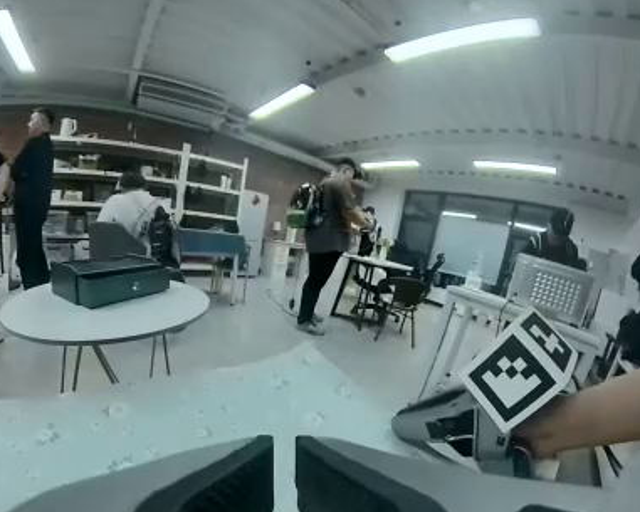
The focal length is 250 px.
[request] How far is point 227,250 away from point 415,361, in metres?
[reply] about 2.14 m
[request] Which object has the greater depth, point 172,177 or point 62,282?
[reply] point 172,177
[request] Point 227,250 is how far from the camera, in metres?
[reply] about 2.53 m
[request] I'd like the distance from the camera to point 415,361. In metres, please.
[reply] about 2.13 m
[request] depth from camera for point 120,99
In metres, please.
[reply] about 2.96 m
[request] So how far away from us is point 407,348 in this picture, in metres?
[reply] about 2.43 m
